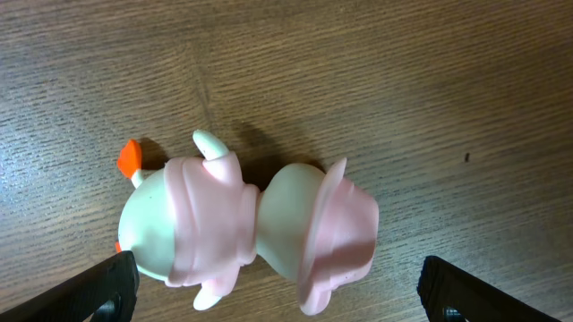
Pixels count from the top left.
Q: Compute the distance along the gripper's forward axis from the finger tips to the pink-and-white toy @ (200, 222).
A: 0.017 metres
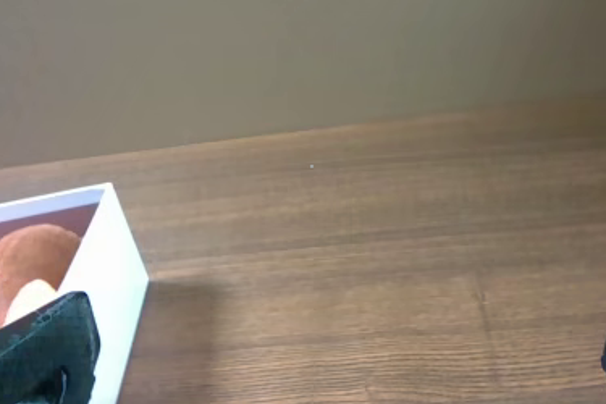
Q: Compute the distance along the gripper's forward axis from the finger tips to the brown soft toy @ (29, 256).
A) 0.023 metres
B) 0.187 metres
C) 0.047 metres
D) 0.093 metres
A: B)
